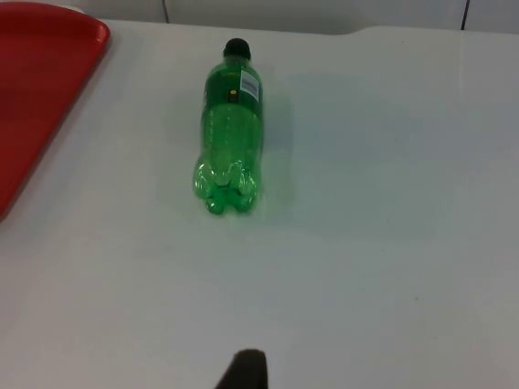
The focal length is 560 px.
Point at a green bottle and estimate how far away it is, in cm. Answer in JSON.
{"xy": [226, 175], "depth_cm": 48.9}
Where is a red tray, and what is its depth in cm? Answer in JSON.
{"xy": [51, 45], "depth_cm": 71.4}
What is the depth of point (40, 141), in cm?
58.6
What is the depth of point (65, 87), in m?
0.654
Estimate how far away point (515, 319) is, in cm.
44.0
